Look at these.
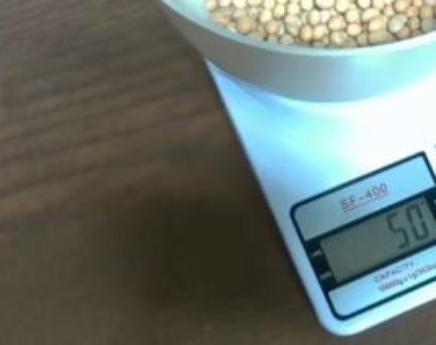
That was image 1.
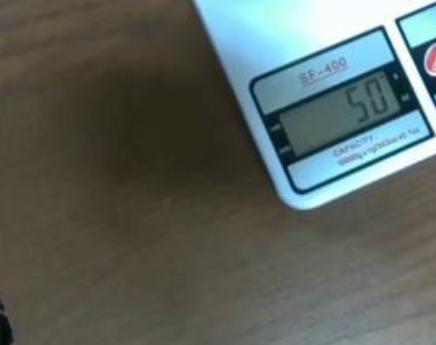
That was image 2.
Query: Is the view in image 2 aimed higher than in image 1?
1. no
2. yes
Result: 1.
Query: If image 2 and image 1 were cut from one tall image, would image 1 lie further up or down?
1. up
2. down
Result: 1.
